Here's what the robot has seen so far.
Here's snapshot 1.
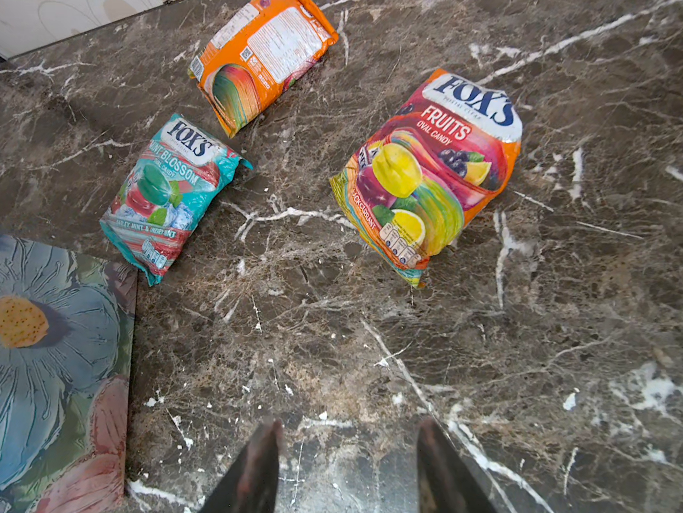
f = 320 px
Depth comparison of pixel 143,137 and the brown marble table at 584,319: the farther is pixel 143,137.
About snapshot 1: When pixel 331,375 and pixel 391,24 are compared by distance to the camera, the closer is pixel 331,375.
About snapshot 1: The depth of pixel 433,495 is 8 centimeters.
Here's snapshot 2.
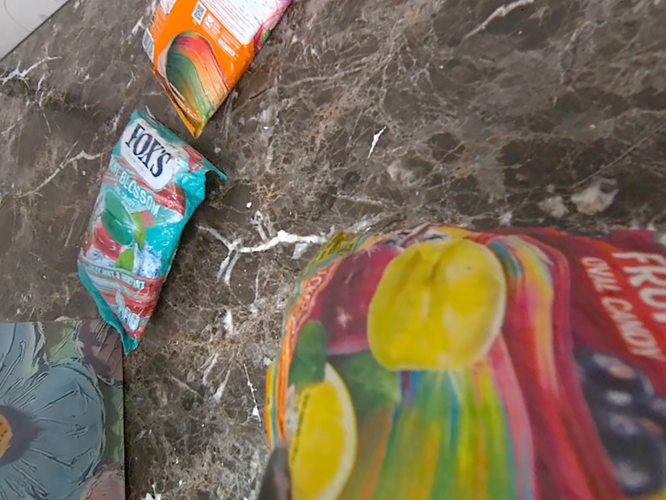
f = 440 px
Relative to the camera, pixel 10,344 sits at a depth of 29 centimeters.
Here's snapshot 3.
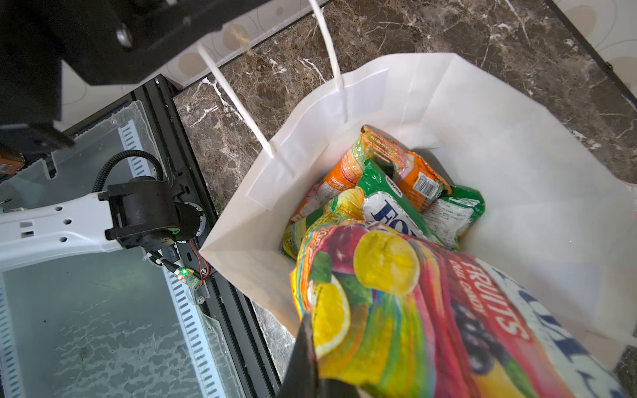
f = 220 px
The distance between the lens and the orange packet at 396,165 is 22 centimeters.
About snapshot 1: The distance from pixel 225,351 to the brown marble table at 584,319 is 29 centimeters.
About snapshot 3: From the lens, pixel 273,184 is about 16 centimeters away.
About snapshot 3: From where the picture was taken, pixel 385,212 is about 20 centimeters away.
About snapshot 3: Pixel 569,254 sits 14 centimeters from the camera.
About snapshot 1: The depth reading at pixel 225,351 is 30 centimeters.
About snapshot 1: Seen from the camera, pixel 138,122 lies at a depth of 42 centimeters.
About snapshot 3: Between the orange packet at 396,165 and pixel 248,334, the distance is 36 centimeters.
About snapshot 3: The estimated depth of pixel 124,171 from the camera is 46 centimeters.
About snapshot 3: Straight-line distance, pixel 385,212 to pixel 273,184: 10 centimeters.
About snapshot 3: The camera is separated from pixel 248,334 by 38 centimeters.
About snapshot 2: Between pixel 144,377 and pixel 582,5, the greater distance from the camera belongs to pixel 144,377.
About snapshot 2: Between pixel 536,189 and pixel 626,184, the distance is 3 centimeters.
